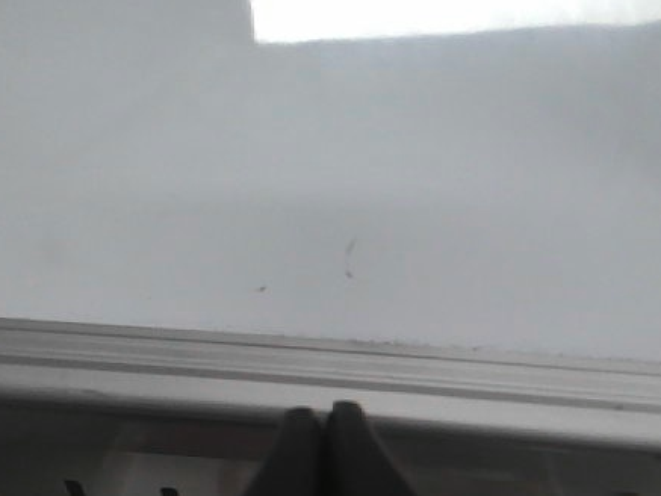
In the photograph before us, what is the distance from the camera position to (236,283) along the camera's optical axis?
18.9 cm

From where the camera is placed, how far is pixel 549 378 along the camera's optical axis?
0.173 metres

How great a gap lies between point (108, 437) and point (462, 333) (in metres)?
0.094

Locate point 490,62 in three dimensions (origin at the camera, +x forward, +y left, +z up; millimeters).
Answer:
(191, -41, 47)

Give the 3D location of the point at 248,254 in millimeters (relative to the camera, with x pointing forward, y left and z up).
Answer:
(190, 21, -2)

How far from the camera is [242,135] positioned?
195mm

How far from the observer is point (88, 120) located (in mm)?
200

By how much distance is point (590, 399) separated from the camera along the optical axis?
17.1cm

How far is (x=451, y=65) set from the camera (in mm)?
192

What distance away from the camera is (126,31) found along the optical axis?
20.3cm

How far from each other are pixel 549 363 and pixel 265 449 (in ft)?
0.239

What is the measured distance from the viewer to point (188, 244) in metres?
0.192

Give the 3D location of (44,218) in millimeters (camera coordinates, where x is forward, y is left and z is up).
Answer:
(197, 76, 8)

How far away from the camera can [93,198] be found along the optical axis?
0.196 meters

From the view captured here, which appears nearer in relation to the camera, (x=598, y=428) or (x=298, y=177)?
(x=598, y=428)

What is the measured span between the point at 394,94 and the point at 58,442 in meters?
0.126

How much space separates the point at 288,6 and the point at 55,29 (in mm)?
64

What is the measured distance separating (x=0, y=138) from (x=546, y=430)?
0.521ft

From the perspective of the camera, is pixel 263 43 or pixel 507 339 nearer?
pixel 507 339

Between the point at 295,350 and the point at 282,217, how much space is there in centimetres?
3.4
